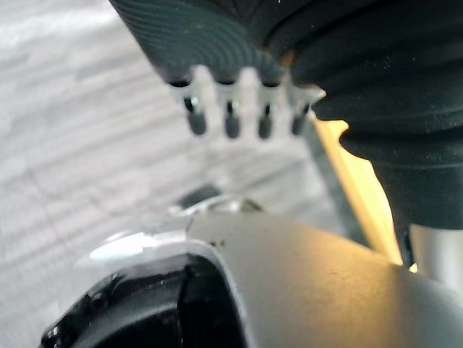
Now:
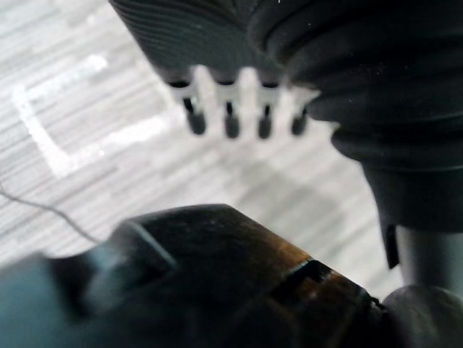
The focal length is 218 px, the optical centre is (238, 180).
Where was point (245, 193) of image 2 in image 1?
[168, 114]
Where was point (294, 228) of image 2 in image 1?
[212, 155]
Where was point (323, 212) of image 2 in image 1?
[243, 143]
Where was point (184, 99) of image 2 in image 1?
on the gripper
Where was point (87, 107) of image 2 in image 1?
out of view
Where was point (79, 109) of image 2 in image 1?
out of view
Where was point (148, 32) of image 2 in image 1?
on the gripper
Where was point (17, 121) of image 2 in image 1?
out of view
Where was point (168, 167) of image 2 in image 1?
[86, 75]
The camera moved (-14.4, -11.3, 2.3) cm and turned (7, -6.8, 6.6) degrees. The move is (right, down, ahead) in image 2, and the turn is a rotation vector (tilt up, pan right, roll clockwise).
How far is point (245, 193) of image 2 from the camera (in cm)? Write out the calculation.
In image 1: (168, 114)
Lens distortion: small
Corrected for the turn = (168, 114) rotated by (-7, 6.8, -6.6) degrees = (192, 150)
Shift in x = 192 − 245 = -53 px
Pixels from centre = 192 − 238 = -46 px
Depth = (focal length × move right − pixels from centre × move ahead) / shift = (218 × (-14.4) − (-46) × 2.3) / (-53) = (-3139.2 − (-105.8)) / (-53) = -3033.4 / (-53) = 57.2 cm
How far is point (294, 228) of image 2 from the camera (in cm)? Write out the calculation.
In image 1: (212, 155)
Lens distortion: small
Corrected for the turn = (212, 155) rotated by (-7, 6.8, -6.6) degrees = (237, 183)
Shift in x = 237 − 294 = -57 px
Pixels from centre = 237 − 238 = -1 px
Depth = (focal length × move right − pixels from centre × move ahead) / shift = (218 × (-14.4) − (-1) × 2.3) / (-57) = (-3139.2 − (-2.3)) / (-57) = -3136.9 / (-57) = 55.0 cm
